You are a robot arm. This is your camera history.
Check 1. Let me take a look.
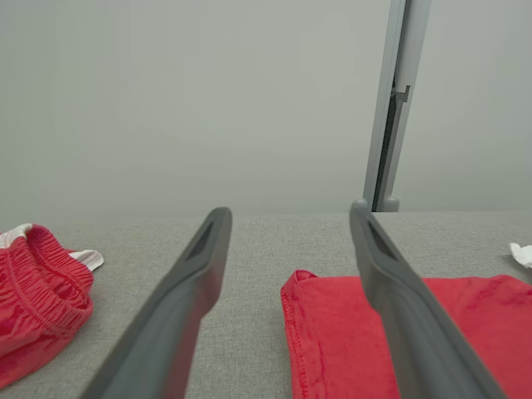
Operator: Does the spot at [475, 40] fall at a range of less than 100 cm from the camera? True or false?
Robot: True
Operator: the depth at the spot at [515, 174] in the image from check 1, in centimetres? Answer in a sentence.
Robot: Its depth is about 72.1 cm.
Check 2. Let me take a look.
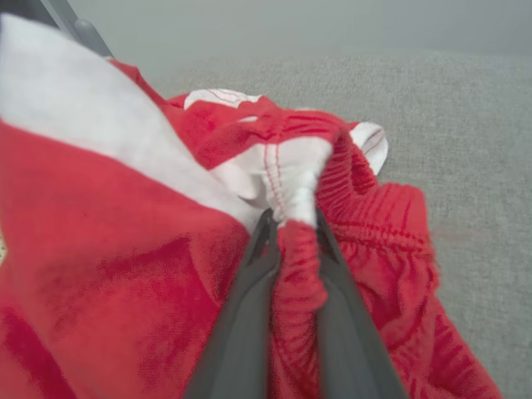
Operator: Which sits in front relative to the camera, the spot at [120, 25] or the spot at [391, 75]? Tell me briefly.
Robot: Looks like the spot at [391, 75].
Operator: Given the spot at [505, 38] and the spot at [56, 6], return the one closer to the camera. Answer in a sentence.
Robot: The closer one is the spot at [505, 38].
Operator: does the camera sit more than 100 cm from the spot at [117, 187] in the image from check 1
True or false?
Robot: False
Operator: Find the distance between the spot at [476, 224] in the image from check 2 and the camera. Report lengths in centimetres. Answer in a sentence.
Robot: I'd say 12.8 cm.
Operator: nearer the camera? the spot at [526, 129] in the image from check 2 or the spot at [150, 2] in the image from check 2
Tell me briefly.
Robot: The spot at [526, 129] in the image from check 2.
